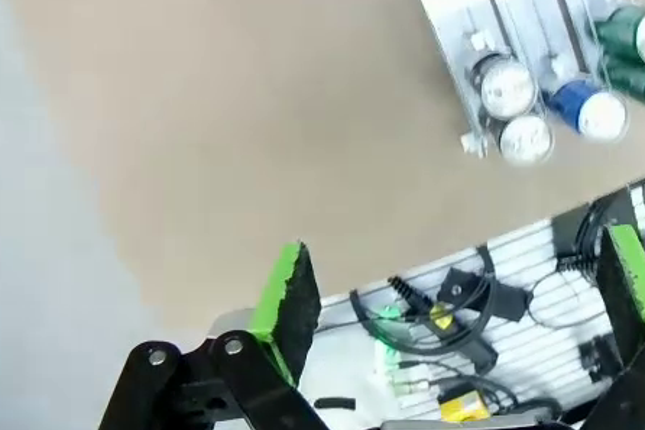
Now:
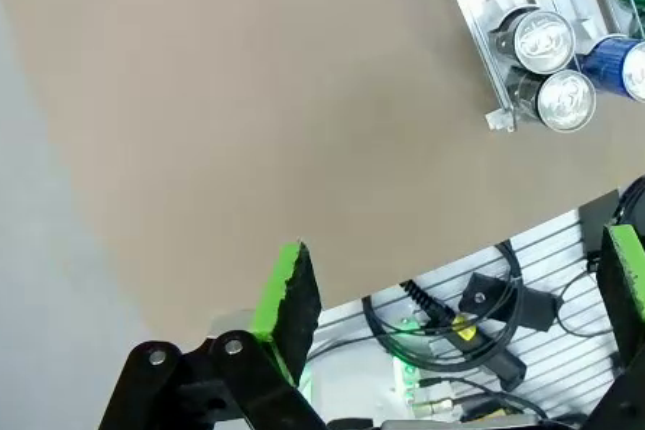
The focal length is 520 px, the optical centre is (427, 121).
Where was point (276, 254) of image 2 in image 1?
[276, 253]
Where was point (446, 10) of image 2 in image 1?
[427, 44]
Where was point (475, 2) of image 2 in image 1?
[452, 39]
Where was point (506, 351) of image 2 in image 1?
[480, 338]
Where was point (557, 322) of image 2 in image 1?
[528, 313]
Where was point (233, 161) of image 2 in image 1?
[235, 172]
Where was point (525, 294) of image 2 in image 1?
[498, 288]
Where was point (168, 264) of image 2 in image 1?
[176, 258]
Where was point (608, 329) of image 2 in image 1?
[575, 323]
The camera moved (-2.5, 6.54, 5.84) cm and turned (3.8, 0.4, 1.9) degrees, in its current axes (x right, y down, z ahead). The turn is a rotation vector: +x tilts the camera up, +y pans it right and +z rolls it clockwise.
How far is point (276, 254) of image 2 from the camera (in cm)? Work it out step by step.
Match in image 1: (276, 253)
Lens distortion: too large to triangulate
Depth ≈ 55.5 cm
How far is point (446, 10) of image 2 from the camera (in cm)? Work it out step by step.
Match in image 1: (427, 44)
Lens distortion: small
Corrected for the turn = (427, 44) rotated by (-3.8, -0.4, -1.9) degrees = (421, 79)
Parallax in y = 79 - 10 = 69 px
Pixels from centre = 79 - 121 = -42 px
Depth = (focal length * move down - pixels from centre * move ahead) / parallax = (520 * 6.54 - (-42) * 5.84) / 69 = (3400.8 - (-245.28)) / 69 = 3646.08 / 69 = 52.8 cm
